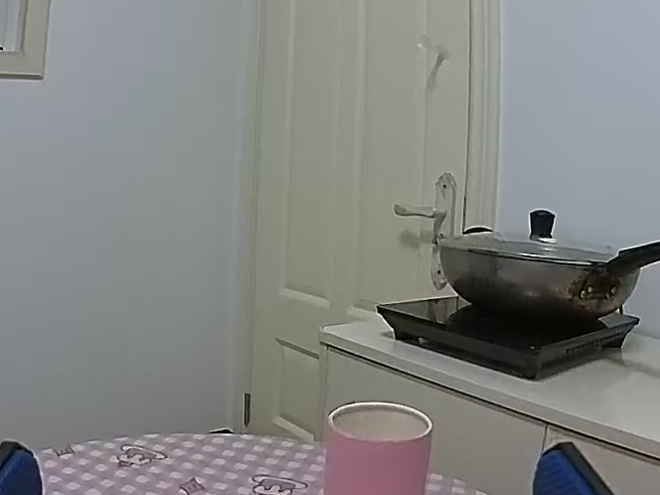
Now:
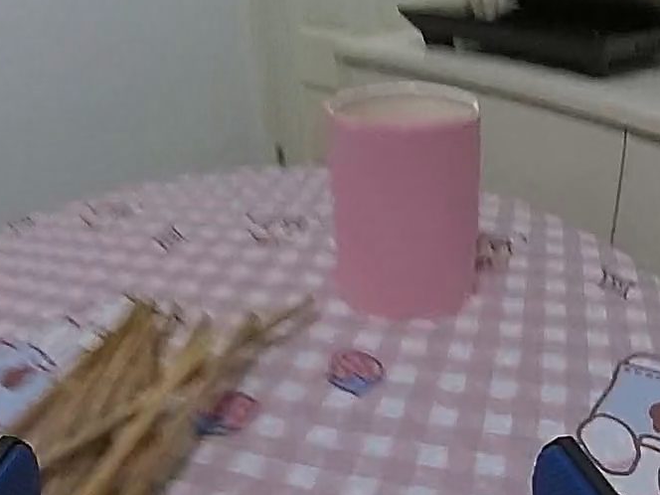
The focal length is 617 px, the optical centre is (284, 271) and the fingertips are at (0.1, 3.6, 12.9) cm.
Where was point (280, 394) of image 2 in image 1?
out of view
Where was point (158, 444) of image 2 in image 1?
out of view
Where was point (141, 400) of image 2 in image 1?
out of view
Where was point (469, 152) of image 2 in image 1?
[423, 455]
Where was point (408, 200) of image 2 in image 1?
[377, 487]
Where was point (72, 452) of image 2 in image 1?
out of view
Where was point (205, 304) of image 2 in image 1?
out of view
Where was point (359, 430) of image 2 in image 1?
out of view
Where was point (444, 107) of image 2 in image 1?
[409, 424]
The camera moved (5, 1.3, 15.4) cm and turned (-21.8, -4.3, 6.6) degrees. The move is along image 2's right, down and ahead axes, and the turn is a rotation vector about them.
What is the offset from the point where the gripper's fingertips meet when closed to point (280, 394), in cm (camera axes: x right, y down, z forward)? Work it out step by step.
Same point in image 1: out of view, so can't triangulate
Depth by eye ≈ 28.4 cm
Right of the camera = (x - centre x) · depth / focal length = (280 - 284) · 28.4 / 617 = -0.2 cm
Down from the camera = (y - centre y) · depth / focal length = (394 - 271) · 28.4 / 617 = 5.7 cm
From the fingertips = (right, down, depth) - fingertips = (-0.2, 5.7, 28.4) - (0.1, 3.6, 12.9) = (-0.3, 2.1, 15.5) cm
Would the fingertips close on that exact spot? no
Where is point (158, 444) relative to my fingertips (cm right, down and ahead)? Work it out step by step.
Same point in image 1: out of view, so can't triangulate
Depth by eye ≈ 25.0 cm
Right of the camera ≈ -5.3 cm
Down from the camera ≈ 7.3 cm
From the fingertips = (right, down, depth) - fingertips = (-5.3, 7.3, 25.0) - (0.1, 3.6, 12.9) = (-5.4, 3.7, 12.1) cm
Would the fingertips close on that exact spot? no
